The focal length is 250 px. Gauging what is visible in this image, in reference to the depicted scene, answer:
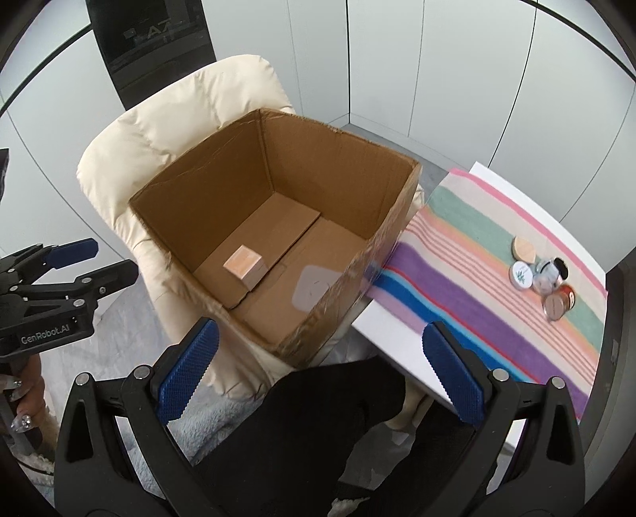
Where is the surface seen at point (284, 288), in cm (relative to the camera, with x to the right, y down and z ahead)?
(-6.1, 6.6, 42.4)

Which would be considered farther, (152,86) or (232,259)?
(152,86)

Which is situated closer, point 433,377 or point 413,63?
point 433,377

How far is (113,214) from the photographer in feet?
1.13

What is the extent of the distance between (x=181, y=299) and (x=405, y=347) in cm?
34.4

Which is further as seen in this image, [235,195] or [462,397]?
[235,195]

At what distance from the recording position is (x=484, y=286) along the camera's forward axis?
35.9 cm

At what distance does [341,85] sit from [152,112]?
1.15m

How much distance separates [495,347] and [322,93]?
1.33 m

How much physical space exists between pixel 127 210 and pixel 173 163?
0.609 ft

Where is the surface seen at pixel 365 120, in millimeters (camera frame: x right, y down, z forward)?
(285, -799, 1333)

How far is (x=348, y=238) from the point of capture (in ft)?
1.56

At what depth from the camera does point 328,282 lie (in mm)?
397

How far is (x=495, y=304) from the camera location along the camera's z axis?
1.114ft

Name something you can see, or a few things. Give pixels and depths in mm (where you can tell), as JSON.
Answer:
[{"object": "black lid", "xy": [562, 268]}, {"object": "wooden disc", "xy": [524, 248], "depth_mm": 371}, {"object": "striped cloth", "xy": [477, 278], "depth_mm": 368}, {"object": "white bench", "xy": [390, 338], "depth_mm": 335}, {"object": "white round tin", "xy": [521, 275], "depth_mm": 344}, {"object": "copper-lidded jar", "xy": [559, 304]}]

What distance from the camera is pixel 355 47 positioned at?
0.97 metres

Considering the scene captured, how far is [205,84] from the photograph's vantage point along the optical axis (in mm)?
417

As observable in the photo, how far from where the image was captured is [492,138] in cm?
81.8
